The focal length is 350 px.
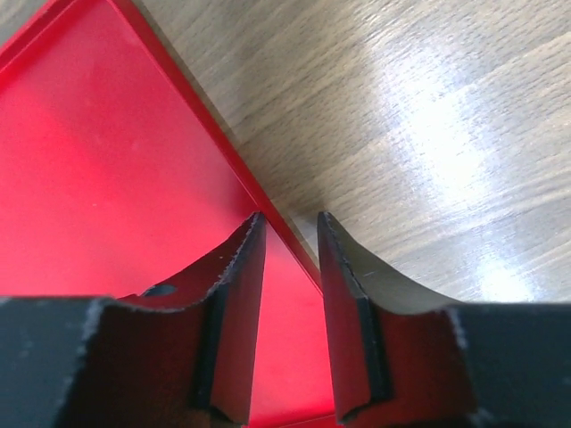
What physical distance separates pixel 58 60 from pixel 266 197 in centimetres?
9.5

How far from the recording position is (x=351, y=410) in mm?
81

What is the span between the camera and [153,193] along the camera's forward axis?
0.155 metres

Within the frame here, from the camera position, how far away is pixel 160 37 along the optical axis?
0.412ft

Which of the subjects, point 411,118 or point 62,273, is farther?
point 62,273

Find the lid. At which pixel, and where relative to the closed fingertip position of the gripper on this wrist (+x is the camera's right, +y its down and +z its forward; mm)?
(107, 151), offset (-76, -45, -2)

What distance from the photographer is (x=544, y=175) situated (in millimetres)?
137

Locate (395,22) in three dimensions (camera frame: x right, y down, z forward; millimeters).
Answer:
(36, -66, 118)

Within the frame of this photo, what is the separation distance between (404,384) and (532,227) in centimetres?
13.6

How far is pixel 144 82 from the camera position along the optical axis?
13.2 centimetres

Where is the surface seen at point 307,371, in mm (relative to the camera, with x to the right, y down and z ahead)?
(11, 91, 206)

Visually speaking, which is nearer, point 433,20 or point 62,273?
point 433,20

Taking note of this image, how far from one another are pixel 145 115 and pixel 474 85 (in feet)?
0.409

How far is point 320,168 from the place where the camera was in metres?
0.143

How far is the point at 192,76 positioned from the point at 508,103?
0.385 ft

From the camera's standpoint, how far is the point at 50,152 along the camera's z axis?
5.93 inches

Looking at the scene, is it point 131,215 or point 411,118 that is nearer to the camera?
point 411,118

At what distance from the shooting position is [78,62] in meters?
0.130
